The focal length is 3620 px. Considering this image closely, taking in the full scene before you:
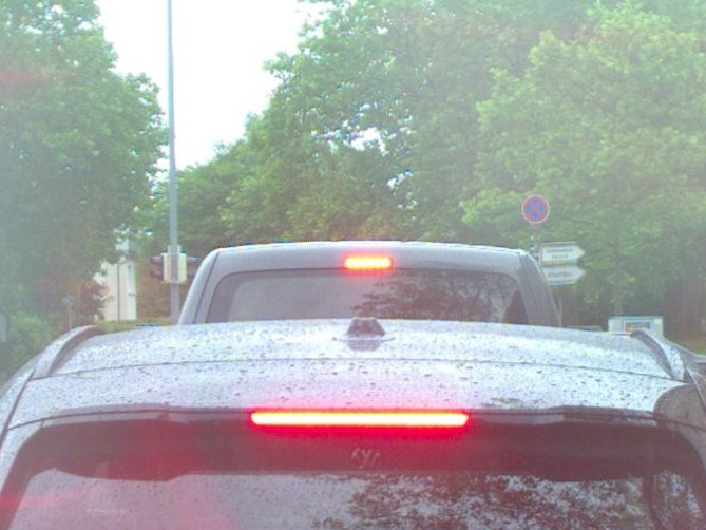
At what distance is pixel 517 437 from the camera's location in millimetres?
5302

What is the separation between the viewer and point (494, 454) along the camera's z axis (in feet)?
17.5

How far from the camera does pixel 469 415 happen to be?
5334mm

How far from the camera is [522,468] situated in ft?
17.5

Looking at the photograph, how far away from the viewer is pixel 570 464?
17.5ft

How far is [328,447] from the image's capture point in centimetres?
565
